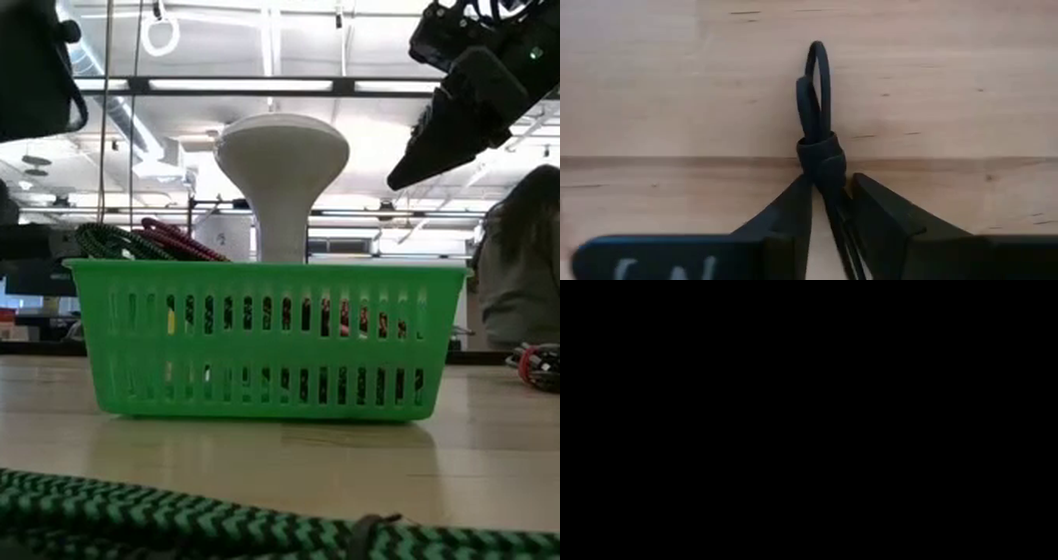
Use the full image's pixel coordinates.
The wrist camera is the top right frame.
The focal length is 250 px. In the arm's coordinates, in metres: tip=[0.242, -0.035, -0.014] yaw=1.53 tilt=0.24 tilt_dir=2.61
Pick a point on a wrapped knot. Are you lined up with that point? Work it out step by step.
Wrapped knot: pixel (822, 161)
Going straight down, the gripper lands at: (834, 186)
Offset right in the image ≈ -0.008 m
Offset up in the image ≈ 0.016 m
Image right, in the arm's axes = (cos(yaw), sin(yaw)) = (cos(1.53), sin(1.53)) = (0.041, 0.999)
Image up, in the arm's axes = (-sin(yaw), cos(yaw)) = (-0.999, 0.041)
Move = offset right × image right + offset up × image up = -0.008 × (0.041, 0.999) + 0.016 × (-0.999, 0.041) = (-0.016, -0.007) m
Goal = tip + move = (0.242, -0.035) + (-0.016, -0.007) = (0.226, -0.042) m
Distance to move = √((-0.016)² + (-0.007)²) = 0.017 m
Lined up (within 0.02 m)? 0.017 < 0.02, so yes
